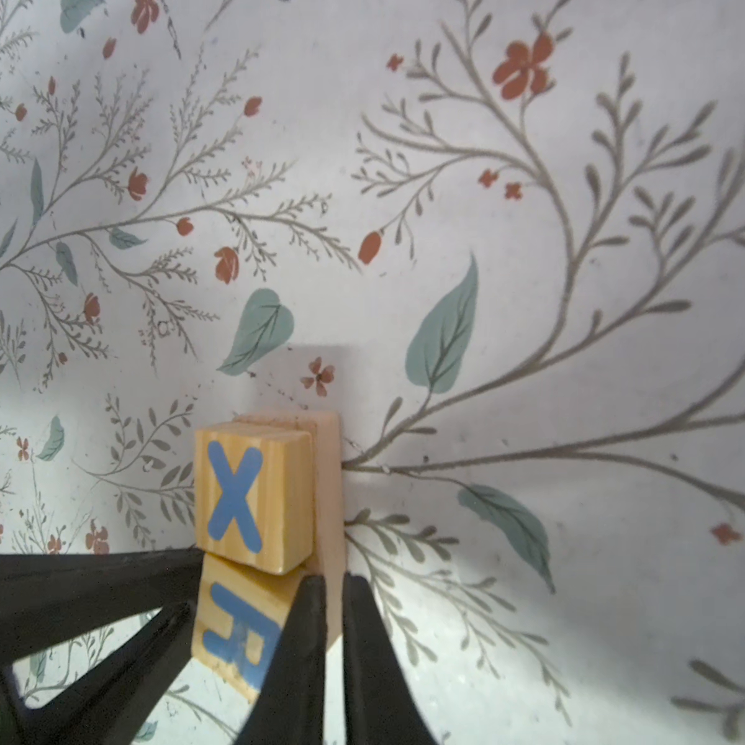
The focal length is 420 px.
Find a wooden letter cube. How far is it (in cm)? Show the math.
Pixel: (245, 598)
Opposite edges: (235, 688), (254, 569)
Size in the image = sqrt((254 - 235)**2 + (688 - 569)**2) = 121 px
Physical size ~ 3.0 cm
Depth = focal length * physical size / size in the image = 420 * 3.0 / 121 = 10.4 cm
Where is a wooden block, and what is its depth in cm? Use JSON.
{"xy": [253, 464], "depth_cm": 10.0}
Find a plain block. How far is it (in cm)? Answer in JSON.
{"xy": [320, 423], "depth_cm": 11.2}
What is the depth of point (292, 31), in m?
0.12
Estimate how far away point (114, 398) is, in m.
0.17
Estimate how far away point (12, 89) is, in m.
0.20
